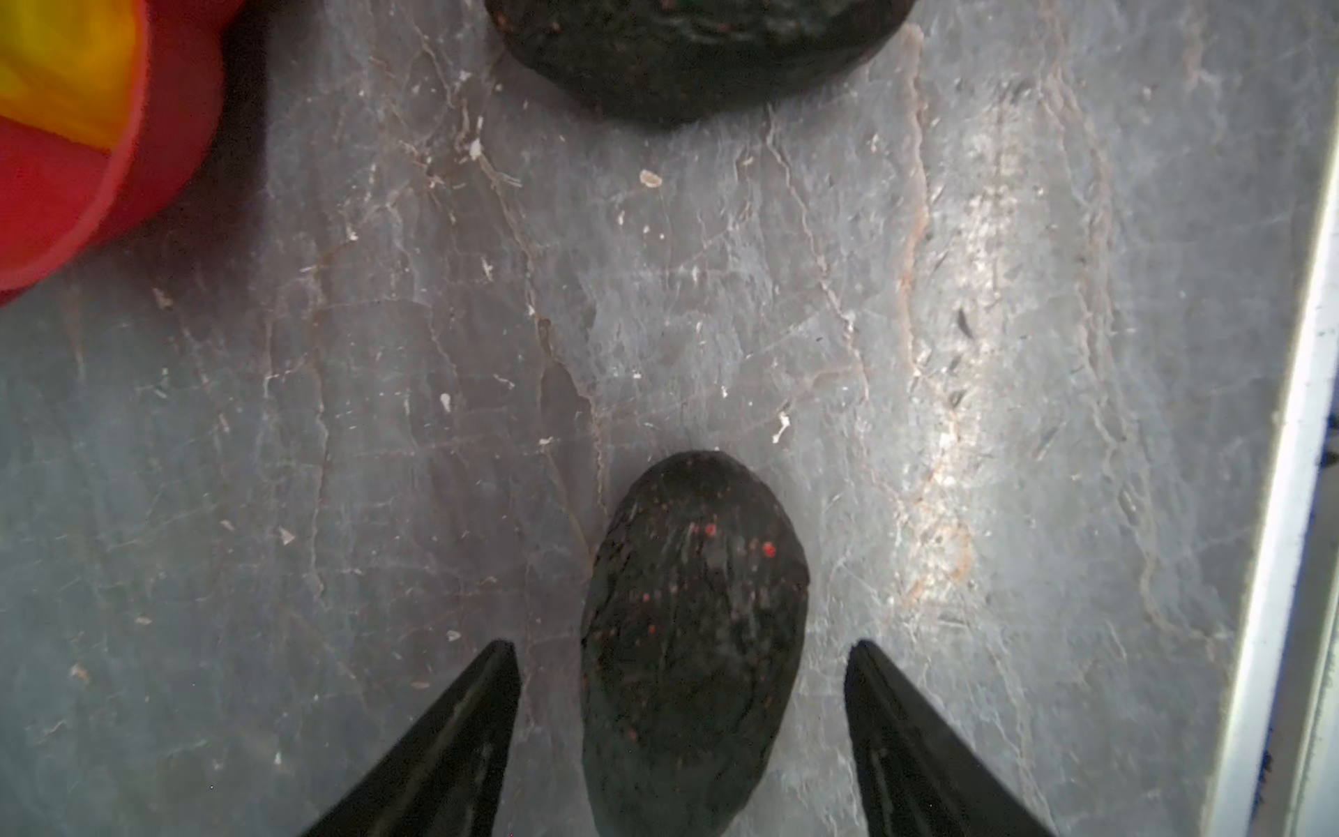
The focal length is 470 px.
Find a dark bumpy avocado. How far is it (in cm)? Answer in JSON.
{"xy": [699, 579], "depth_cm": 8.8}
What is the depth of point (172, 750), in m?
0.175
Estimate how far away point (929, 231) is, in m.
0.121
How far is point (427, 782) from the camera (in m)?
0.062
